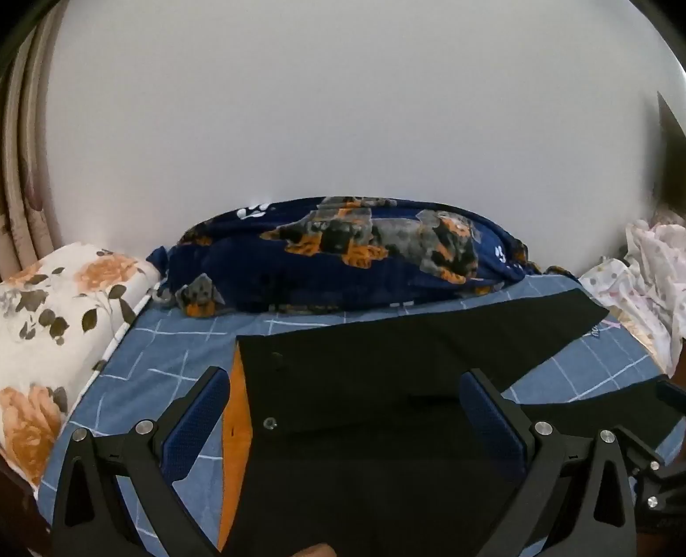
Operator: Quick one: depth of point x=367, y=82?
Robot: 0.448 m
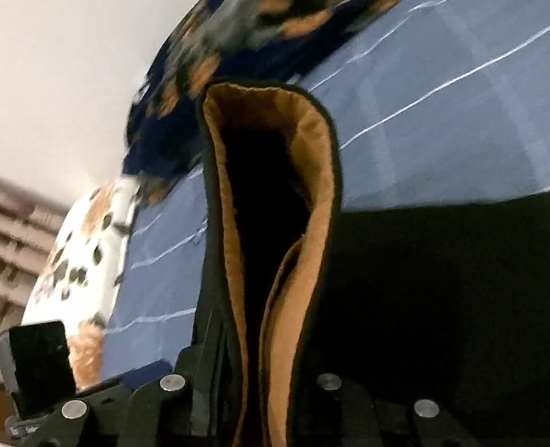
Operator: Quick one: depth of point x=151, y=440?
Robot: 0.055 m
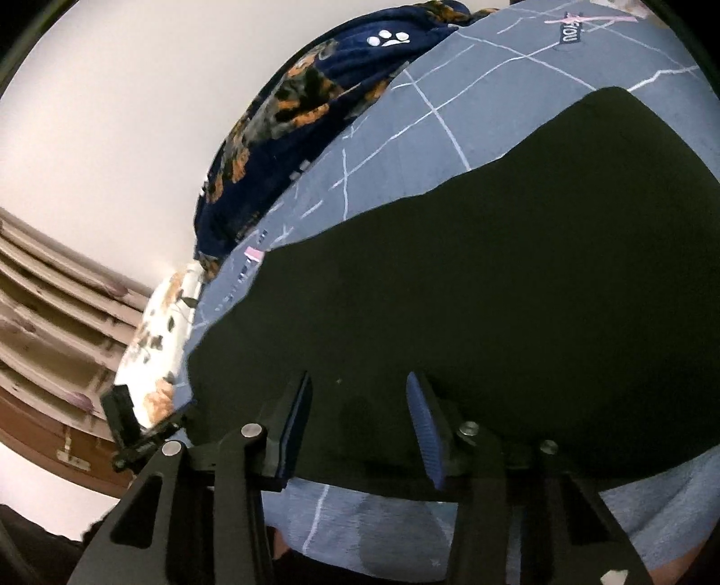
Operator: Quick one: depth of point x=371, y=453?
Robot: 0.122 m
